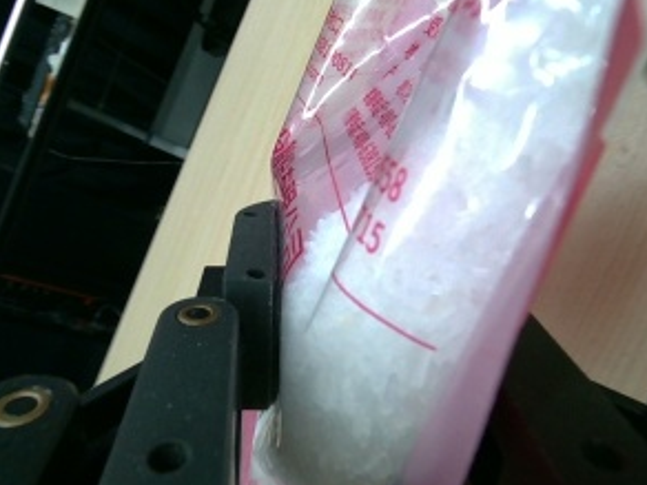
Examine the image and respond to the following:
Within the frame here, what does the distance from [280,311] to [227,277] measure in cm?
1.1

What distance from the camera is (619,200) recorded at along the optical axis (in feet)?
0.55

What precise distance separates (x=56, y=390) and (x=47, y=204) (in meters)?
1.72

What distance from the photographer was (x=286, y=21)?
0.42m

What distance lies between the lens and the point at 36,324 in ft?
4.41

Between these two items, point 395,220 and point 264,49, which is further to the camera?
point 264,49

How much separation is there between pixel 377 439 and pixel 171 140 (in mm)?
1692

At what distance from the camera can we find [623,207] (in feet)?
0.54

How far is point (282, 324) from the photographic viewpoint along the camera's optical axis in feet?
0.28

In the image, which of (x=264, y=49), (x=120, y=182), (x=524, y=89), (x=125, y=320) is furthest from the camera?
(x=120, y=182)

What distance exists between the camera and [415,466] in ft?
0.20

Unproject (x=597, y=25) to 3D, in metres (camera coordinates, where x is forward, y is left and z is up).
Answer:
(0.054, -0.029, 0.023)

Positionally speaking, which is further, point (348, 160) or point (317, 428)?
point (348, 160)

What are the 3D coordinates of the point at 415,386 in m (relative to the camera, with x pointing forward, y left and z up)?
(0.062, -0.011, -0.018)

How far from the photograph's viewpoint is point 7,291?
1571mm

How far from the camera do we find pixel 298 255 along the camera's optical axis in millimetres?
90

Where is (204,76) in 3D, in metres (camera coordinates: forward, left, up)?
(1.601, 0.403, 0.563)

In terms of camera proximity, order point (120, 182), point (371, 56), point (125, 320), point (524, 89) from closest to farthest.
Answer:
point (524, 89) → point (371, 56) → point (125, 320) → point (120, 182)

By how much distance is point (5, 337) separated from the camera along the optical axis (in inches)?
51.09

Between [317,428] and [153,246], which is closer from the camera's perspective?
[317,428]

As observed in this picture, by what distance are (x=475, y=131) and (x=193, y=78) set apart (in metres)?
1.68

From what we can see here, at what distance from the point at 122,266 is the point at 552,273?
1.82 meters

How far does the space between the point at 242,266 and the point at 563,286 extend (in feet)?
0.42
